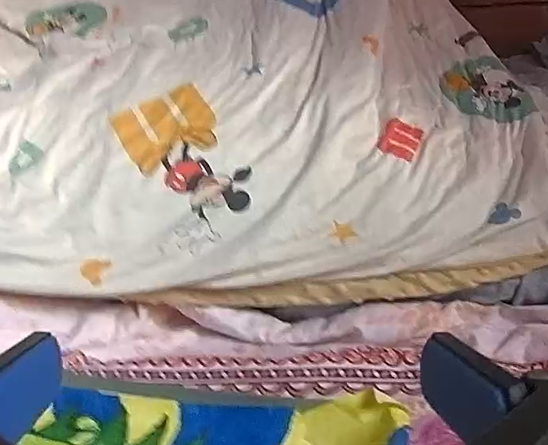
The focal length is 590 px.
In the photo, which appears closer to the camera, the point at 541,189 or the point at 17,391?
the point at 17,391

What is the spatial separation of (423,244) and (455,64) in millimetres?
240

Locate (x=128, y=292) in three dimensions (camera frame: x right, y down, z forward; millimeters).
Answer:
(-108, 52, 432)

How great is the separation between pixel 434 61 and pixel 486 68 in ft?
0.191

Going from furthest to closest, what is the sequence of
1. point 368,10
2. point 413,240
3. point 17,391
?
point 368,10, point 413,240, point 17,391

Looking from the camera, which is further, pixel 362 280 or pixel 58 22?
pixel 58 22

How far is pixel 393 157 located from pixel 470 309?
0.129 metres

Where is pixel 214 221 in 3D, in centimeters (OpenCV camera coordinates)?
(-4.5, -0.1, 44.2)

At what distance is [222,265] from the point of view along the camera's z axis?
1.403ft

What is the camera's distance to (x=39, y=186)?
47.7 cm

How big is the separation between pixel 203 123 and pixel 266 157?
70 mm

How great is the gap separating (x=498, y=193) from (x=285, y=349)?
0.639ft

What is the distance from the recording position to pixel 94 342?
0.430m

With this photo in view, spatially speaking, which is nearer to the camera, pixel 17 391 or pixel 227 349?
pixel 17 391

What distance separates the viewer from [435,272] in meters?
0.407

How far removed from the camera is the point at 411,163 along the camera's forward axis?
0.441 meters

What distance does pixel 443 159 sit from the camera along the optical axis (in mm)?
443

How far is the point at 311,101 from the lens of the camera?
493 millimetres

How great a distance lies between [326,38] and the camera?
1.858ft

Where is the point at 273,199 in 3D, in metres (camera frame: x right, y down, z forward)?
(-0.001, -0.017, 0.440)

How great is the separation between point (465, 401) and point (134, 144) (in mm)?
421

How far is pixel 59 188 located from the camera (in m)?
0.472

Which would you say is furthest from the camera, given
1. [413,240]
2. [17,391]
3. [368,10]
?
[368,10]
